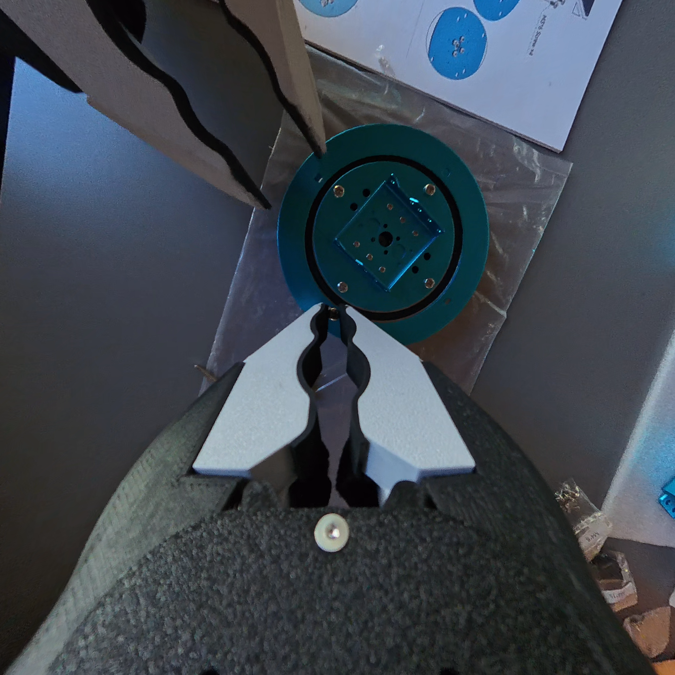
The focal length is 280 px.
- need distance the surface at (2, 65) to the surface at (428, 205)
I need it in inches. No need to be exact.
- The actual distance between the surface at (2, 65) and the surface at (428, 205) is close to 17 inches.
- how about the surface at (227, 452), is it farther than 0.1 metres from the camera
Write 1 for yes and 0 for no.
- 0
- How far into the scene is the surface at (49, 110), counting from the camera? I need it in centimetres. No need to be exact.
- From the viewpoint of this photo, the surface at (49, 110) is 15 centimetres away.
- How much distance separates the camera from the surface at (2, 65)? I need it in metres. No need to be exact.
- The camera is separated from the surface at (2, 65) by 0.28 metres.
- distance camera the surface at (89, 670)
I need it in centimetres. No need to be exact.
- The surface at (89, 670) lies at roughly 4 centimetres from the camera.
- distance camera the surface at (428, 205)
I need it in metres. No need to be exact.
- The surface at (428, 205) is at a depth of 0.16 metres.
